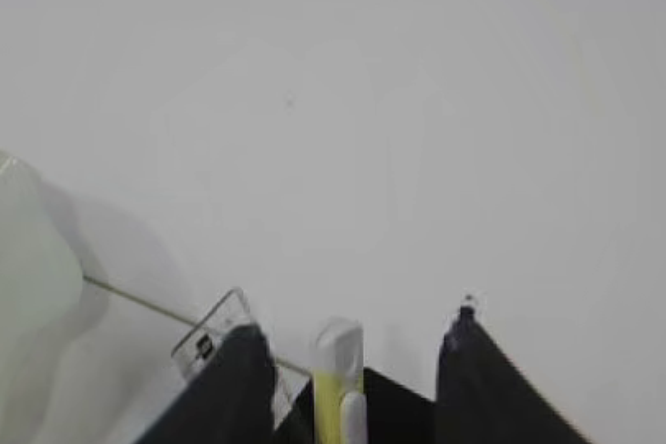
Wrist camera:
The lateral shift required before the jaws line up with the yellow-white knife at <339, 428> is 0.002 metres to the left.
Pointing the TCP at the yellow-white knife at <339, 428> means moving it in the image down.
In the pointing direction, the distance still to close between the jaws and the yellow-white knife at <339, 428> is 0.074 metres.
